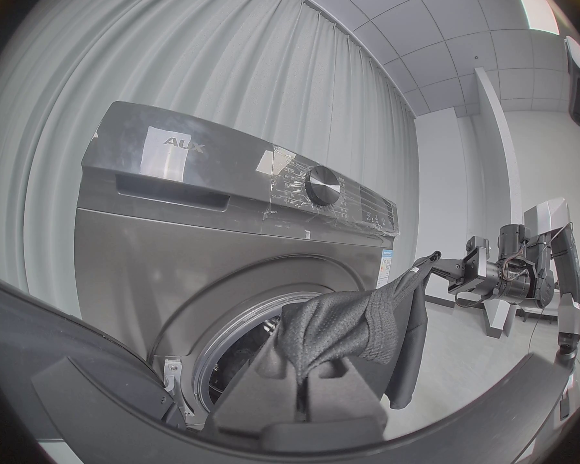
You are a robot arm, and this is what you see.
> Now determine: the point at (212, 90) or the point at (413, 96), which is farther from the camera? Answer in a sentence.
The point at (413, 96) is further.
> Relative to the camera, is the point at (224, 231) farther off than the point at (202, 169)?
yes
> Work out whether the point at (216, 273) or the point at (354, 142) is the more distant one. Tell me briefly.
Farther: the point at (354, 142)
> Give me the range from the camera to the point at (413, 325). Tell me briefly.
About 0.194 m.
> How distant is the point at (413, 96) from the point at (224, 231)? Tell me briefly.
Around 3.300 m, point to point.
